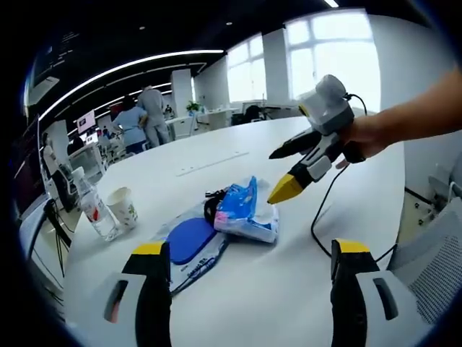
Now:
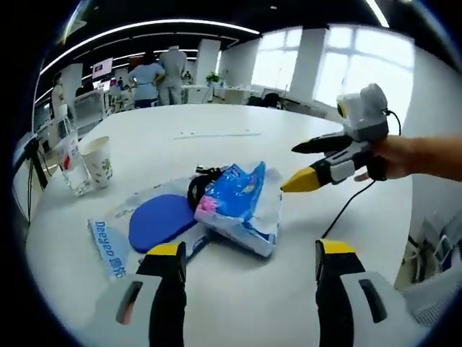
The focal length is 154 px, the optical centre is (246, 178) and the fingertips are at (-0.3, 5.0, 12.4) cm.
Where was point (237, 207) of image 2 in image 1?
[243, 213]
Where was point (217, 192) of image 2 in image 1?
[226, 207]
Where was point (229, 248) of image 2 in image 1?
[243, 243]
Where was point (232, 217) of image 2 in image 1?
[240, 218]
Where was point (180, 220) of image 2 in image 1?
[205, 234]
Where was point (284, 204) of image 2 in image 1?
[276, 207]
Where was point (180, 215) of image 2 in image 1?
[203, 230]
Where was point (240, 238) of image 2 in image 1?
[249, 233]
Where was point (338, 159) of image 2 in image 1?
[312, 158]
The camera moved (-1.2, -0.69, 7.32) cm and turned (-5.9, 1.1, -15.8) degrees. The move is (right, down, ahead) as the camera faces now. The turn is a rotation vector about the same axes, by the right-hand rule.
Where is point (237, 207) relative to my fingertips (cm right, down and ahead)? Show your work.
Match in image 1: (243, 213)
Lens distortion: small
Without the rotation = (243, 213) rotated by (5.9, -1.1, 15.8) degrees = (233, 194)
Parallax in y = 194 - 207 = -13 px
Pixels from centre = 194 - 178 = 16 px
Depth = (focal length * move down - pixels from centre * move ahead) / parallax = (154 * (-0.69) - 16 * 7.32) / (-13) = (-106.26 - 117.12) / (-13) = -223.38 / (-13) = 17.2 cm
Right of the camera = (x - centre x) * depth / focal length = (237 - 246) * 17.2 / 154 = -1.0 cm
Down from the camera = (y - centre y) * depth / focal length = (207 - 178) * 17.2 / 154 = 3.2 cm
From the fingertips = (right, down, depth) - fingertips = (-1.0, 3.2, 17.2) - (-0.3, 5.0, 12.4) = (-0.7, -1.8, 4.8) cm
Would closing now pinch that exact spot? no
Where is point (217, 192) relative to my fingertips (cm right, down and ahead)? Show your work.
Match in image 1: (226, 207)
Lens distortion: small
Without the rotation = (226, 207) rotated by (5.9, -1.1, 15.8) degrees = (218, 184)
Parallax in y = 184 - 192 = -8 px, too small to triangulate
Estimated depth ~ 19.9 cm
Right of the camera = (x - centre x) * depth / focal length = (217 - 246) * 19.9 / 154 = -3.7 cm
Down from the camera = (y - centre y) * depth / focal length = (192 - 178) * 19.9 / 154 = 1.8 cm
From the fingertips = (right, down, depth) - fingertips = (-3.7, 1.8, 19.9) - (-0.3, 5.0, 12.4) = (-3.4, -3.2, 7.5) cm
Would closing now pinch that exact spot? no
